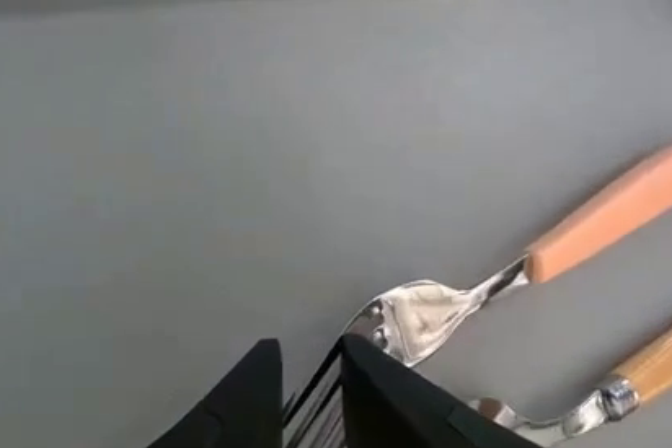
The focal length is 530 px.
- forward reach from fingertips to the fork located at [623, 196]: 8cm.
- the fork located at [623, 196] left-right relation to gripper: Right.
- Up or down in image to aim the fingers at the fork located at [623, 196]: Up.
